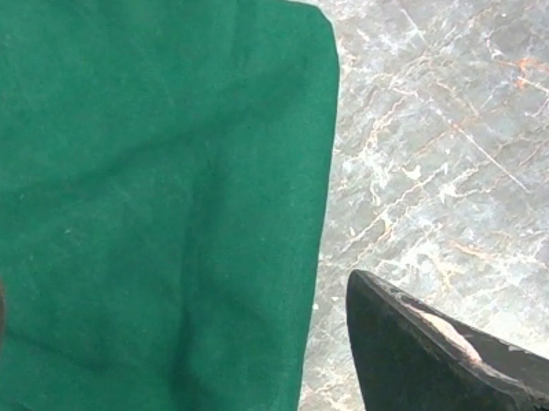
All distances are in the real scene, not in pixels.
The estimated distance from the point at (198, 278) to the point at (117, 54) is 5.5 inches.
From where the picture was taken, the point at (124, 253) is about 11.6 inches away.
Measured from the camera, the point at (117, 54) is 13.1 inches away.
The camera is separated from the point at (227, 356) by 10.6 inches.
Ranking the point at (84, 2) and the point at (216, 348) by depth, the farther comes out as the point at (84, 2).
